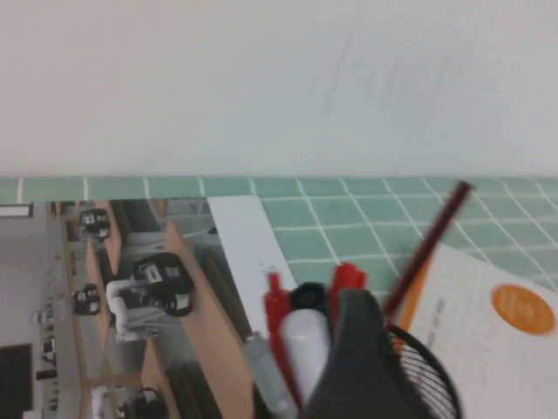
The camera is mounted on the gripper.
i need the depth for the spot at (553, 380)
Report lengths in cm. Roughly is fine. Digits only.
37
How far is the spot at (72, 60) from where the picture was taken? Report lengths in cm. Roughly is fine. Digits only.
41
Who's farther from the camera here, the spot at (153, 206) or the spot at (510, 195)?
spot at (510, 195)
I want to know how far the spot at (63, 58) is from the camera. Report lengths in cm. Roughly is fine. Digits only.
41
Find the distance between the spot at (418, 140) and the camera. Report lengths in cm. Roughly is fine. Digits only.
55
Where along the depth axis is the spot at (55, 338), counting from the camera? Report lengths in cm. Roughly is fine. Digits only.
34
